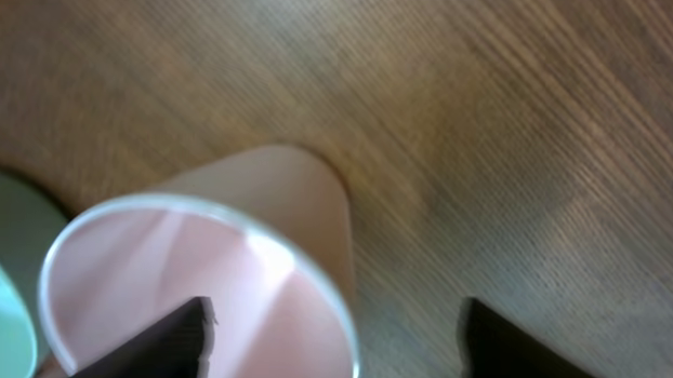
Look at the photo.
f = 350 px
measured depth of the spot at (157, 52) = 143mm
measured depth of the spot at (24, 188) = 167mm
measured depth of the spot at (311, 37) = 134mm
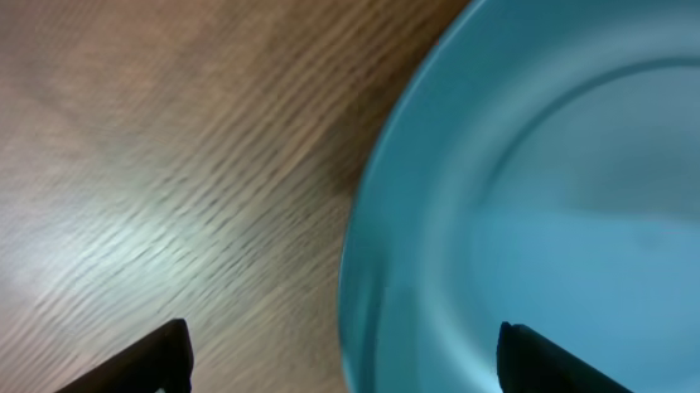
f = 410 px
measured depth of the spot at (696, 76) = 122mm
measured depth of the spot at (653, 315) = 147mm
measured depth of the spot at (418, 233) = 139mm
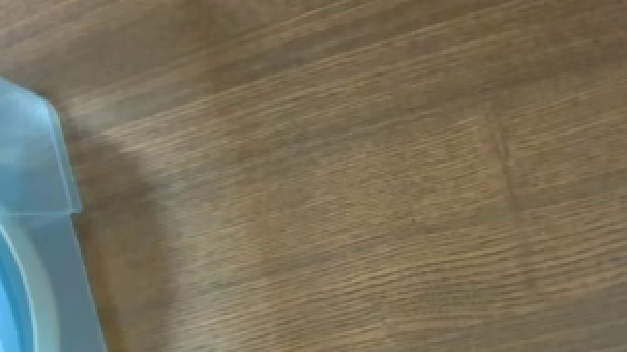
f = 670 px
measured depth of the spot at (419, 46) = 338mm
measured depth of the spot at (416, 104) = 335mm
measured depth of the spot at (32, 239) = 326mm
